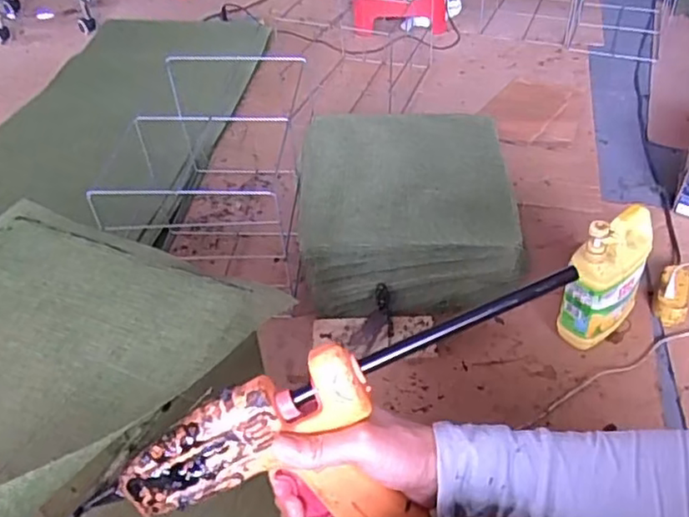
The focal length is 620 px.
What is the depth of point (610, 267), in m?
0.934
